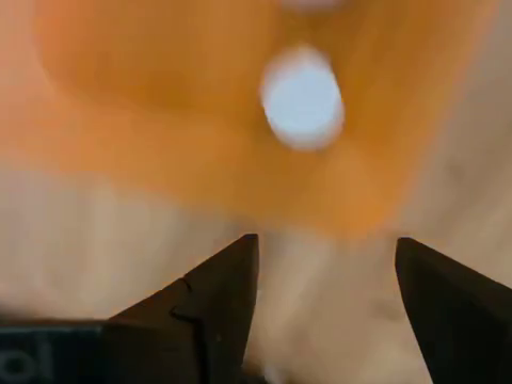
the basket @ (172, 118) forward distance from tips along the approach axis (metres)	0.09
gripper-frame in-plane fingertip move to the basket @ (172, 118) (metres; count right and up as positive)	(-0.08, 0.03)
